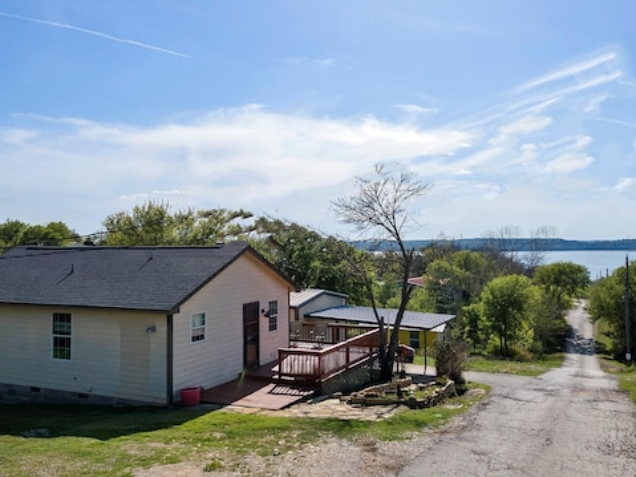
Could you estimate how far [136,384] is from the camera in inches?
607

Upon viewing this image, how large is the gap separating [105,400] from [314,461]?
27.9 ft

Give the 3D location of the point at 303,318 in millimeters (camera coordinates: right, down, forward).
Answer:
(-715, 3829, 27184)

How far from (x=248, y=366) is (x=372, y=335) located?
171 inches

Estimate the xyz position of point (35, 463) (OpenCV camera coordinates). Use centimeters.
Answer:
(-486, 386, 972)

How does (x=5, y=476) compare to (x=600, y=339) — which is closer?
(x=5, y=476)

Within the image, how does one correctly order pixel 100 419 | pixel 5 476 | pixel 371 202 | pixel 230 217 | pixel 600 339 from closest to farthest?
1. pixel 5 476
2. pixel 100 419
3. pixel 371 202
4. pixel 230 217
5. pixel 600 339

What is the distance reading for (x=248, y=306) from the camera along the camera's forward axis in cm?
1905

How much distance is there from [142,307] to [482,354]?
33.9 m

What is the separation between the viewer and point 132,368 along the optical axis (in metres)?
15.5

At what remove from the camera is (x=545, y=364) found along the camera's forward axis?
1558 inches

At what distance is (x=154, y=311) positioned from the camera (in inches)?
581

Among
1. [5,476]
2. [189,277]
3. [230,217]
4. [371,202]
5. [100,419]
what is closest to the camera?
[5,476]

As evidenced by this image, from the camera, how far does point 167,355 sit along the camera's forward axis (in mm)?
15024

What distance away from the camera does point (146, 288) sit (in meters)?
16.1

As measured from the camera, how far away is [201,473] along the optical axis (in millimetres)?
9014

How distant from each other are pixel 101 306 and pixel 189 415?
4.14m

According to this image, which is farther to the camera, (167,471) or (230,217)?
(230,217)

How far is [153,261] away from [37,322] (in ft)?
12.5

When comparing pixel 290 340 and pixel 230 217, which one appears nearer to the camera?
pixel 290 340

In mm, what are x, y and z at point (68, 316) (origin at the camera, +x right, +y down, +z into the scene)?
(-7293, 2289, 16344)

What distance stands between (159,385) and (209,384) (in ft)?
6.19

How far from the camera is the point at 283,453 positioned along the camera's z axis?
1018cm
